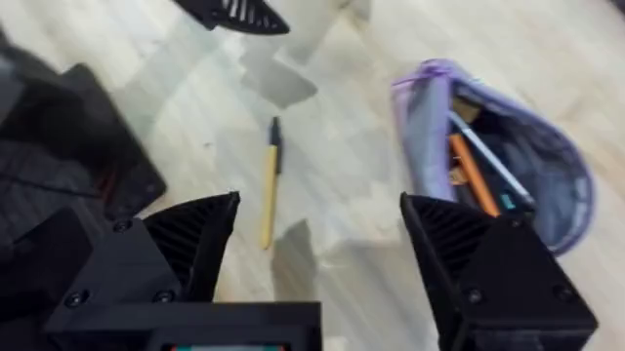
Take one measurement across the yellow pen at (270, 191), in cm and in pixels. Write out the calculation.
Actual span ≈ 15.0 cm
Opposite edges: (267, 249), (276, 117)
Span in the image = √((276 − 267)² + (249 − 117)²) = 132 px
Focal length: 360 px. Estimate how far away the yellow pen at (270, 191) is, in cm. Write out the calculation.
Distance from the camera = focal length × actual span ÷ span in the image = 360 × 15.0 ÷ 132 = 40.9 cm
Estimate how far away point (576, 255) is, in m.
0.352
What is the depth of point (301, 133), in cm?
40.8
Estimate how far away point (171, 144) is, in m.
0.425
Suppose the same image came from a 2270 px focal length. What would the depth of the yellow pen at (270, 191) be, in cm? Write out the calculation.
Distance from the camera = focal length × actual span ÷ span in the image = 2270 × 15.0 ÷ 132 = 258.0 cm
